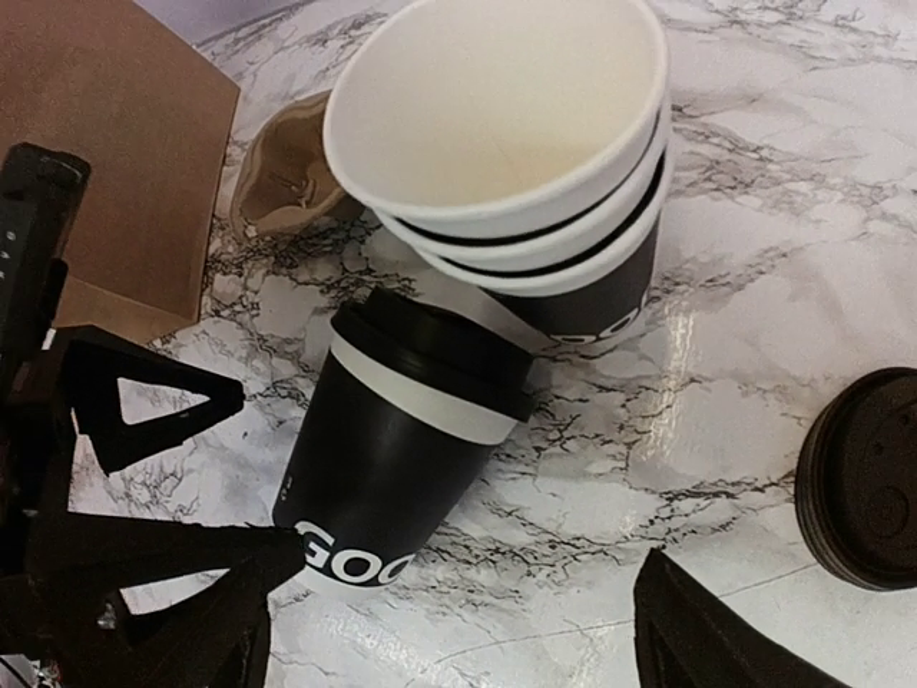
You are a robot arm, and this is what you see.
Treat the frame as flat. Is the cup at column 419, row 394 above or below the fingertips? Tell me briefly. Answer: In the frame, the cup at column 419, row 394 is above the fingertips.
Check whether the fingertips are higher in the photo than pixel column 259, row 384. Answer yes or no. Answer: No.
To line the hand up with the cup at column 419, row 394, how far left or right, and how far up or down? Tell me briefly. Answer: Shift it 10 mm to the left and 1 mm up.
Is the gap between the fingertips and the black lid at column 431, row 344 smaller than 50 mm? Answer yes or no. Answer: no
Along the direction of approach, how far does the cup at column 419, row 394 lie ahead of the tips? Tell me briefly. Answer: 76 mm more.
